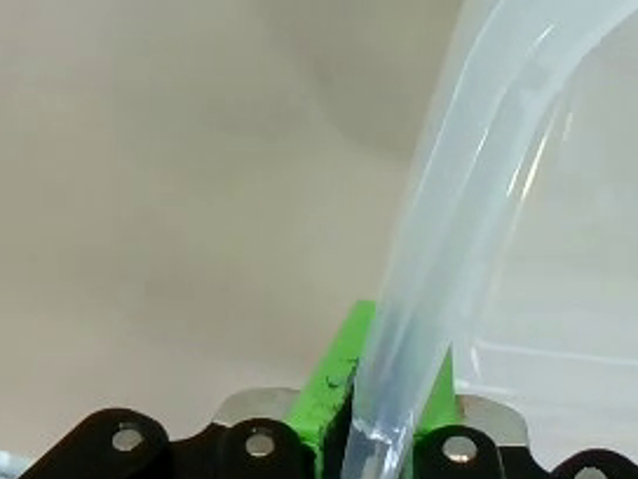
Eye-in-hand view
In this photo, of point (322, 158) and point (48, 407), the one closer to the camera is point (322, 158).
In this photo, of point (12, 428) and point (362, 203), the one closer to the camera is point (362, 203).
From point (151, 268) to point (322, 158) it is 7.9 centimetres.
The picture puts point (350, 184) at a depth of 30.3 centimetres.
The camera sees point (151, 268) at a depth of 31.9 centimetres.
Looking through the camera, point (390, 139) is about 29.5 centimetres away.
